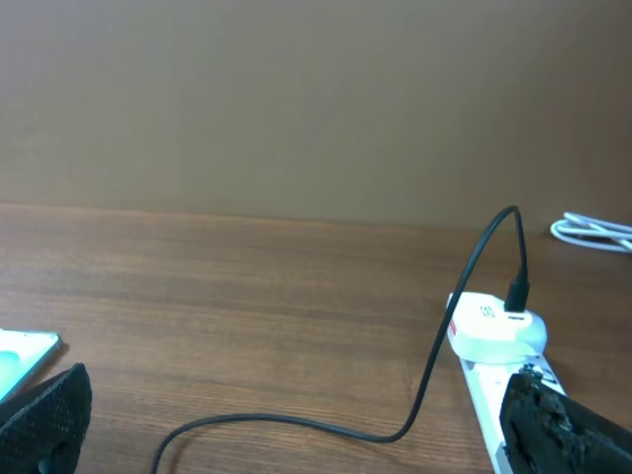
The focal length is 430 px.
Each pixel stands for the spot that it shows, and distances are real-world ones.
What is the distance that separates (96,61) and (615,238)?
2.454ft

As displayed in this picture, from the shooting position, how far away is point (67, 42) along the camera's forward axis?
547mm

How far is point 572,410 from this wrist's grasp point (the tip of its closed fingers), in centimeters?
5.3

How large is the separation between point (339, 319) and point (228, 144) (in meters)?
0.312

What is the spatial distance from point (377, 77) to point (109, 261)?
408 millimetres

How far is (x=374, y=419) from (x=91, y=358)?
24.2 cm

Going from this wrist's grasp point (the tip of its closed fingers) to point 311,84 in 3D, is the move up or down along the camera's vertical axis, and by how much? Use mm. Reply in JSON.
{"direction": "up", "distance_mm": 235}

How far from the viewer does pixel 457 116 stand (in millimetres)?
573

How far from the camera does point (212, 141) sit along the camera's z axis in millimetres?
600

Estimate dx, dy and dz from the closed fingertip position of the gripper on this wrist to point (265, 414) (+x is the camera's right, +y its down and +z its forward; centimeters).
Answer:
(-3.4, 9.8, 22.2)

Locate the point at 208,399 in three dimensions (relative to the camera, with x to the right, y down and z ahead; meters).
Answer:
(-0.083, 0.125, 0.325)

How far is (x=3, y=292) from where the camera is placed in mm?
437

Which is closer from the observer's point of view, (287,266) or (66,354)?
(66,354)

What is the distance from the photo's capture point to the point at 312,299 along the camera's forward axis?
456 mm

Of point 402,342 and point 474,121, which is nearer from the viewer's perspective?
point 402,342

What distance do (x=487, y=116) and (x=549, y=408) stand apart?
0.558 m

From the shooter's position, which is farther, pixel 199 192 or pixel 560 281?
pixel 199 192

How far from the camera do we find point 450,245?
58.8 centimetres

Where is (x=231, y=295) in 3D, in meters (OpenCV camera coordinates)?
(-0.091, 0.063, 0.453)

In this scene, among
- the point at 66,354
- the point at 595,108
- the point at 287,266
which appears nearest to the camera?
the point at 66,354

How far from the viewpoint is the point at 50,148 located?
61.3cm

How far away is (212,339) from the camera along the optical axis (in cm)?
39.0

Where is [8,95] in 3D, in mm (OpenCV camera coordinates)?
(-437, -201, 581)

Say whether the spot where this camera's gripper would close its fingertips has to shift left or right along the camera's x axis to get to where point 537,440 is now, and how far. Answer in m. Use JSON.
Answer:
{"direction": "right", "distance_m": 0.047}

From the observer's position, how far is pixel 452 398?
341 mm

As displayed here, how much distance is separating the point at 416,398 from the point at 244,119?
419 mm

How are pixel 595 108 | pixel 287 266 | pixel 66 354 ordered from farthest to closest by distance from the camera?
pixel 595 108
pixel 287 266
pixel 66 354
